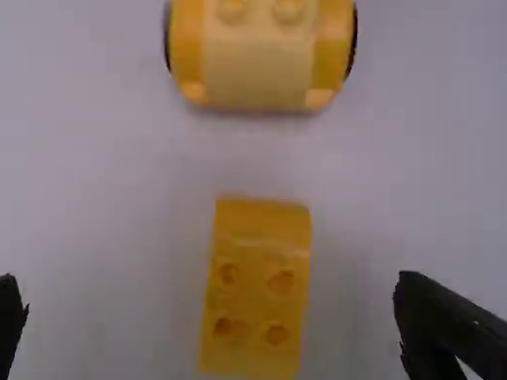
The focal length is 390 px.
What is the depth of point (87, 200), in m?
0.15
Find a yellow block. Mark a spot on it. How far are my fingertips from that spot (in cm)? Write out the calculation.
Where the fingertips would meet: at (210, 295), depth: about 9.5 cm
Yellow block: at (256, 293), depth: about 11.8 cm
Ahead = object depth - fingertip depth = 11.8 - 9.5 = 2.3 cm
Right of the fingertips: about 1.4 cm
Down from the fingertips: about 0.8 cm
Total distance = sqrt(ahead^2 + right^2 + down^2) = sqrt(2.3^2 + 1.4^2 + 0.8^2) = 2.8 cm
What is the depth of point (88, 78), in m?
0.16
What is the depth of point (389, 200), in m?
0.14
